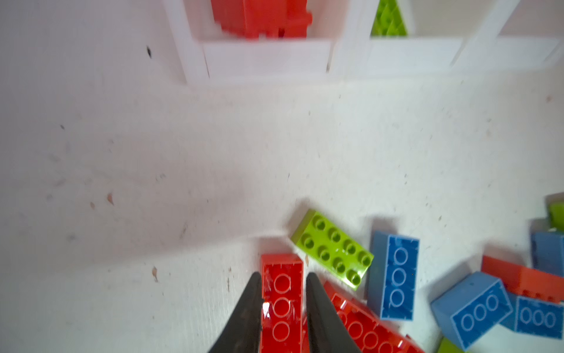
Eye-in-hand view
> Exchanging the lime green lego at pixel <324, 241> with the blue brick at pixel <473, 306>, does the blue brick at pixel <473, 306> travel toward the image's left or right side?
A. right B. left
B
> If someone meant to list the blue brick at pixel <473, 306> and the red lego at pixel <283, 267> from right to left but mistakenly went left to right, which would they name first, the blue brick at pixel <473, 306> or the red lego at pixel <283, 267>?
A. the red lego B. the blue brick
A
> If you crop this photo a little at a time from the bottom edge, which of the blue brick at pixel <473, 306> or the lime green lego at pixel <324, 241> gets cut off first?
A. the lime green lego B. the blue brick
B
